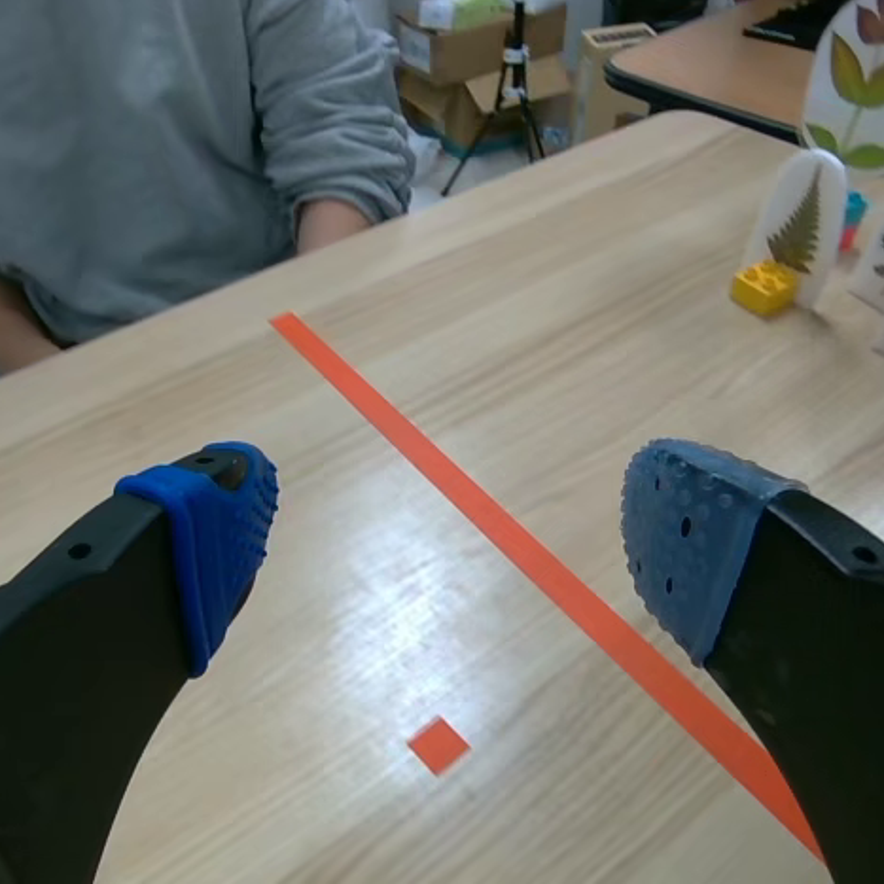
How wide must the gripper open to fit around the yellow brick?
About 47 mm.

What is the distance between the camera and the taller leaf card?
About 494 mm.

